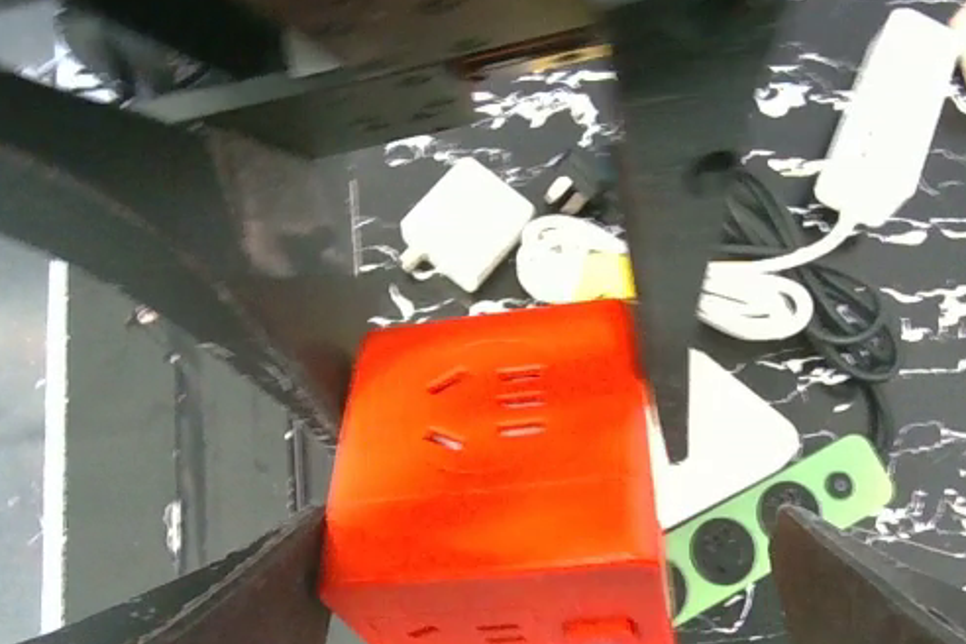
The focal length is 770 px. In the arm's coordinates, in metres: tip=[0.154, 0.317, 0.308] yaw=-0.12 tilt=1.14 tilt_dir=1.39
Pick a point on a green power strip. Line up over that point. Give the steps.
Green power strip: at (719, 548)
Where the gripper would land: (554, 518)
Gap right in the picture ~ 0.122 m
Gap up in the picture ~ 0.021 m, ignoring height (the point only appears below the landing spot because of the viewpoint)
Picture right, in the arm's axes = (cos(yaw), sin(yaw)) = (cos(-0.12), sin(-0.12)) = (0.993, -0.120)
Picture up, in the arm's axes = (-sin(yaw), cos(yaw)) = (0.120, 0.993)
Move = gap right * picture right + gap up * picture up = 0.122 * (0.993, -0.120) + 0.021 * (0.120, 0.993) = (0.124, 0.006) m
Goal = tip + move = (0.154, 0.317) + (0.124, 0.006) = (0.278, 0.323) m
Distance to move = sqrt(0.124**2 + 0.006**2) = 0.124 m
Lined up before the move (within 0.02 m)? 0.124 >= 0.02, so no
